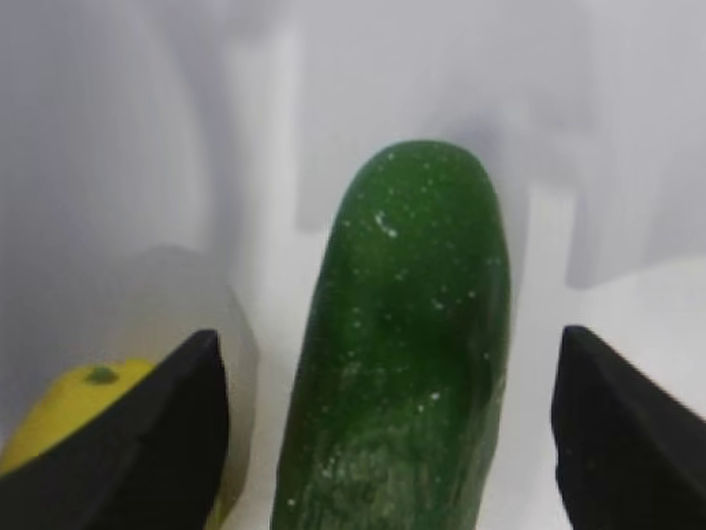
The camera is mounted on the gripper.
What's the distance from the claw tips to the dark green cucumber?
0.003 m
